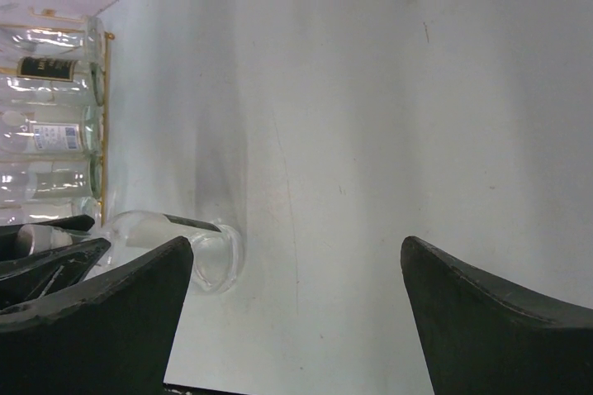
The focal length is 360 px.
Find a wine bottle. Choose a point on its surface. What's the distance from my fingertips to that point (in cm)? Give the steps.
Where the fingertips would meet: pixel (294, 241), depth ≈ 14.9 cm
Wine bottle: pixel (49, 80), depth ≈ 58.3 cm
Ahead = object depth − fingertip depth = 58.3 − 14.9 = 43.4 cm
Right of the fingertips ≈ -40.9 cm
Down from the fingertips ≈ -21.4 cm
Straight-line distance = √(ahead² + right² + down²) = √(43.4² + (-40.9)² + (-21.4)²) = 63.4 cm
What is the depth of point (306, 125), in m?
0.439
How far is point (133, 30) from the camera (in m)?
0.664
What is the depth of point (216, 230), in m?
0.472
